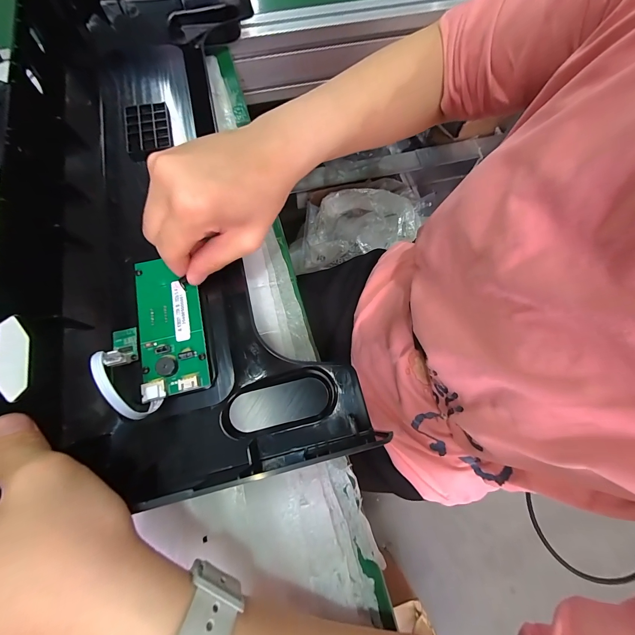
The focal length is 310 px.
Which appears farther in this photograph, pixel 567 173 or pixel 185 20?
pixel 185 20

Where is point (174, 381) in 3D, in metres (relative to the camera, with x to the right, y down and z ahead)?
(-0.102, 0.045, 0.220)

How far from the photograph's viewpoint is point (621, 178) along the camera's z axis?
0.144 m

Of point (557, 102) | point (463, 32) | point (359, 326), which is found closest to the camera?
point (557, 102)

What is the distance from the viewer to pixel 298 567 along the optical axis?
193mm

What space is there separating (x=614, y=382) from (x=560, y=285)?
5.3 cm

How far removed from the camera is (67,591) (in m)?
0.106

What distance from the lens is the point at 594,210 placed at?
154 millimetres

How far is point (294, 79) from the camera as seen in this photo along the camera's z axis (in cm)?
42.4

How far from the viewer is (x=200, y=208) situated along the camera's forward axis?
174 millimetres

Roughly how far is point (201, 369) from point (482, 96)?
12.71 inches

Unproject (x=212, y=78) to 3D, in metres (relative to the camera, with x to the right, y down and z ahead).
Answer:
(-0.115, -0.261, 0.337)

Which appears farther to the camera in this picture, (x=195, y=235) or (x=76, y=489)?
(x=195, y=235)

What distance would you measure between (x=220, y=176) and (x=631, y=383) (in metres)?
0.237

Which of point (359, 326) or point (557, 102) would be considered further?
point (359, 326)

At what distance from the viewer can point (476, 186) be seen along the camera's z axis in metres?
0.229

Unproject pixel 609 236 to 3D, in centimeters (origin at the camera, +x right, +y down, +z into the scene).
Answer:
(14.1, -3.9, 14.8)

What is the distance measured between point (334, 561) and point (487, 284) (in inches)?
8.14

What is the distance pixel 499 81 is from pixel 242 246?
235 millimetres

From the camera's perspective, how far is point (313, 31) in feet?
1.242

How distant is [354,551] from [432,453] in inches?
6.66

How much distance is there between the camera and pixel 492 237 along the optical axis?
0.207 meters

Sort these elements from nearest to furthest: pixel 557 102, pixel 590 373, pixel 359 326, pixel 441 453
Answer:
pixel 590 373 < pixel 557 102 < pixel 441 453 < pixel 359 326
